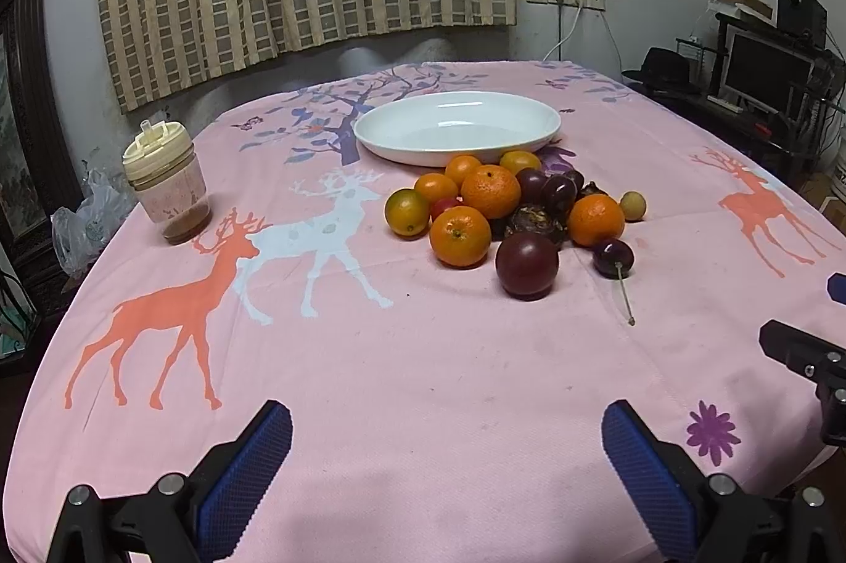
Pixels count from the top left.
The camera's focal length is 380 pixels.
Give a pixel on the small tan fruit, and its distance along the optical axis in cm. (633, 206), 29.8 centimeters
Find the empty white oval dish. Give the pixel, then the depth in cm. (457, 129), 46.9 centimeters
Find the long stem. Give the pixel, then the depth in cm. (623, 292), 23.8 centimeters
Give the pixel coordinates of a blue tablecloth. Not in view.
Confirm or deny: the dark plum at (526, 265) is wider than 2 centimeters. Yes.
